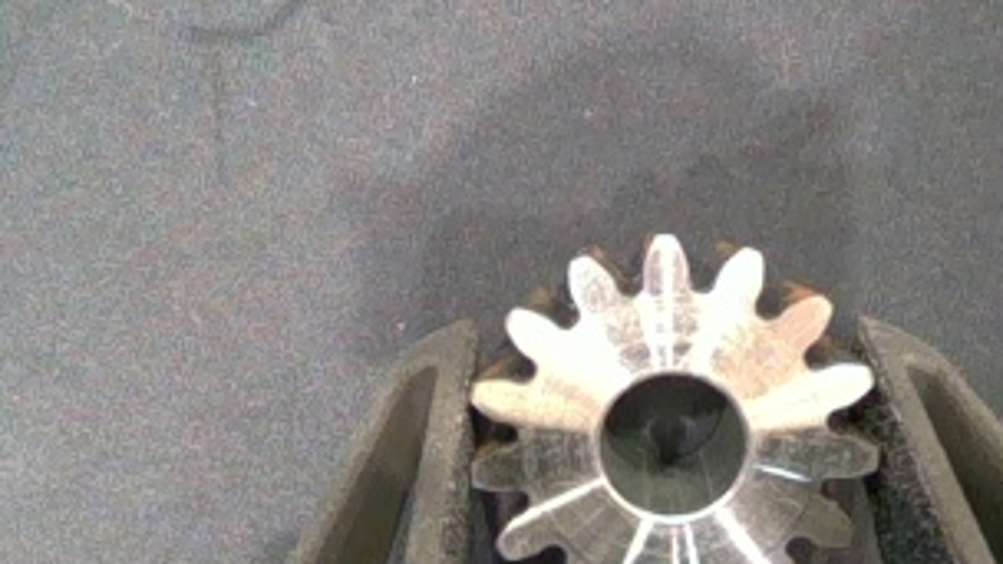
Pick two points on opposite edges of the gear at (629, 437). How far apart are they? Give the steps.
Real size ~ 3.3 cm
Edges: (495, 443), (834, 429)
Size in the image = sqrt((834 - 495)**2 + (443 - 429)**2) = 339 px
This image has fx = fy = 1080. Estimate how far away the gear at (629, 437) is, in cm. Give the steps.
Depth = focal length * real size / size in the image = 1080 * 3.3 / 339 = 10.5 cm
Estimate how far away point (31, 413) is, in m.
0.14
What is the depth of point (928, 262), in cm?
12.7
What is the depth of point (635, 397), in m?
0.11
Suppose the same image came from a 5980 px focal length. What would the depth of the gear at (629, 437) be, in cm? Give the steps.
Depth = focal length * real size / size in the image = 5980 * 3.3 / 339 = 58.2 cm
